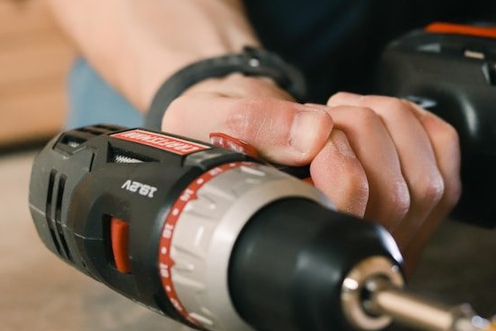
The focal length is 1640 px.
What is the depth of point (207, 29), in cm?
100.1
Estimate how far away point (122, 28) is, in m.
1.02
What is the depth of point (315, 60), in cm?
121.2
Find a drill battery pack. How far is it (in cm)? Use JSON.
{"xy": [461, 103], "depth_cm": 87.1}
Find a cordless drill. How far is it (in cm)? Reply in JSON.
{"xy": [234, 236], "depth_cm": 67.5}
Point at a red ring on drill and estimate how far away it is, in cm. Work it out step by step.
Position in the image: (171, 230)
Edges: (169, 301), (207, 170)
Size in the image = sqrt((207 - 169)^2 + (301 - 170)^2) = 136 px
Actual size: about 5.8 cm
Depth = focal length * actual size / size in the image = 1640 * 5.8 / 136 = 69.9 cm
